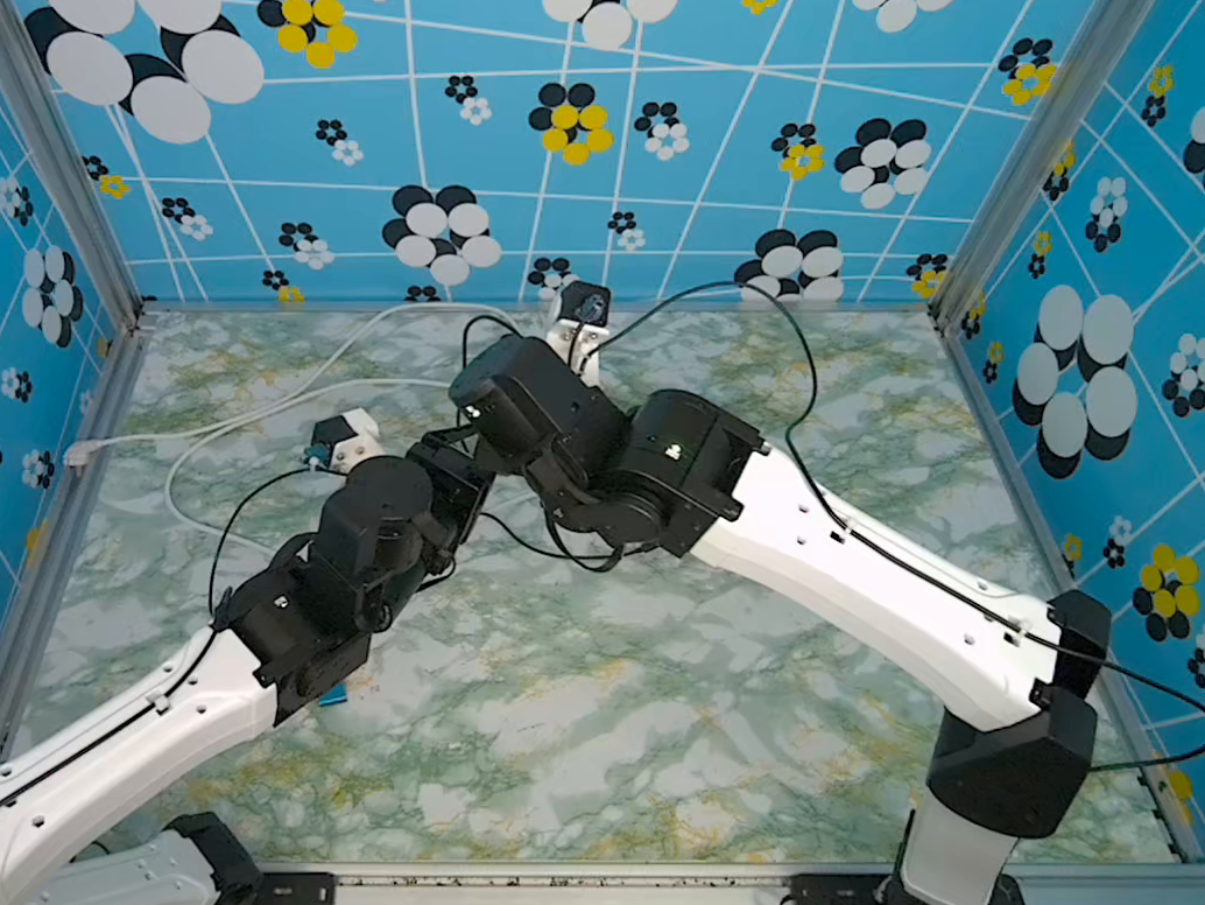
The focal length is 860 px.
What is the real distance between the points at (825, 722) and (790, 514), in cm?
52.4
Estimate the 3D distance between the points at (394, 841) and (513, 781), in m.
0.12
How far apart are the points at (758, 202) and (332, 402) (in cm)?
62.4
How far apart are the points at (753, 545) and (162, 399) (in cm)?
88.8
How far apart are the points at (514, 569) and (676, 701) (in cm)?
22.0
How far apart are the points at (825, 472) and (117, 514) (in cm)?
85.8
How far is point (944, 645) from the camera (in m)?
0.43
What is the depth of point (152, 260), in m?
1.21
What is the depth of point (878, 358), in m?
1.17
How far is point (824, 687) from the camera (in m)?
0.89
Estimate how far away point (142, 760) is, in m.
0.47
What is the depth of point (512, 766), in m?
0.84
